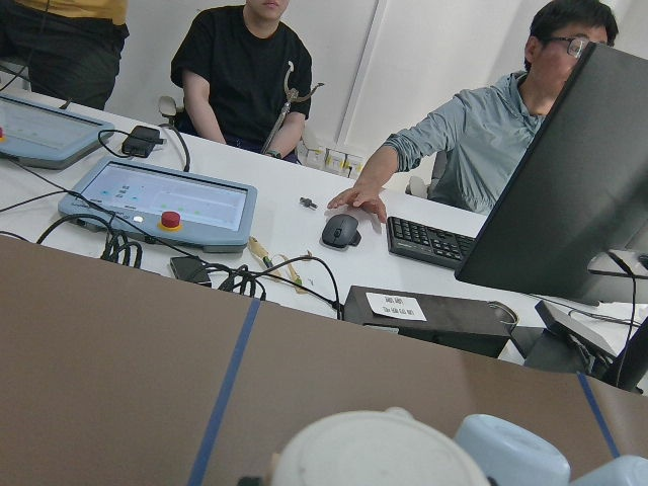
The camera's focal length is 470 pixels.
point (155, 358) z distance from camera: 42.9 cm.
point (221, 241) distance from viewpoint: 74.8 cm.
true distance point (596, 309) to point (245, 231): 71.1 cm.
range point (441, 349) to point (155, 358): 31.5 cm.
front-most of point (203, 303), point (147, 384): Point (147, 384).
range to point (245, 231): 78.9 cm.
